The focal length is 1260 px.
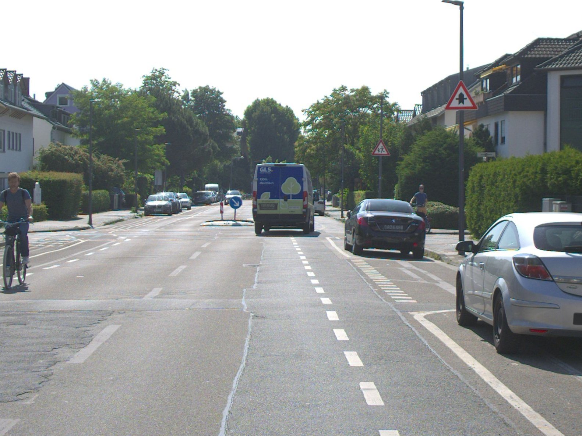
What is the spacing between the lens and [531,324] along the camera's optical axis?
462 inches

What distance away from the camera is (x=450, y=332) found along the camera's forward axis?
1386 centimetres

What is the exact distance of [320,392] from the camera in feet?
31.1

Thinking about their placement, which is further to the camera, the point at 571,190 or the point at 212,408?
the point at 571,190

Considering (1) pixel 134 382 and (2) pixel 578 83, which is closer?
(1) pixel 134 382

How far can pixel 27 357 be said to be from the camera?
1131 centimetres

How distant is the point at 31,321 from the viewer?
1443 centimetres

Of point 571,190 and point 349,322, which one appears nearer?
point 349,322

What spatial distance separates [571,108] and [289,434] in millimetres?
56179

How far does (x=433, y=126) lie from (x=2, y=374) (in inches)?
2640

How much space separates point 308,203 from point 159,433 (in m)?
37.4

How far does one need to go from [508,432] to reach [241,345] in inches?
181

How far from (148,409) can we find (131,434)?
0.85 m

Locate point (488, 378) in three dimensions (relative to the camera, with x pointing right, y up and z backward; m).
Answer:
(1.65, -1.33, -10.59)

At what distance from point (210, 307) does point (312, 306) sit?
1.31 meters

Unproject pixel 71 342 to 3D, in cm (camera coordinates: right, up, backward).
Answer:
(-217, -122, -1242)

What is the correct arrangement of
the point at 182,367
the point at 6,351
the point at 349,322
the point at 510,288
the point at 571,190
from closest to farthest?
the point at 182,367 → the point at 6,351 → the point at 510,288 → the point at 349,322 → the point at 571,190

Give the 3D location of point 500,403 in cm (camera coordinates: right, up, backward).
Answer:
(153, -136, -926)

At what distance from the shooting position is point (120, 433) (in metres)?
7.74

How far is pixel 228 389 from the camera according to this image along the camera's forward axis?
31.6 ft

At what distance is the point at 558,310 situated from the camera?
38.2 ft

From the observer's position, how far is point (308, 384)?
9.92 meters

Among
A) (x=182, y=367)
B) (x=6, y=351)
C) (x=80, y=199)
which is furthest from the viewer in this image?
(x=80, y=199)
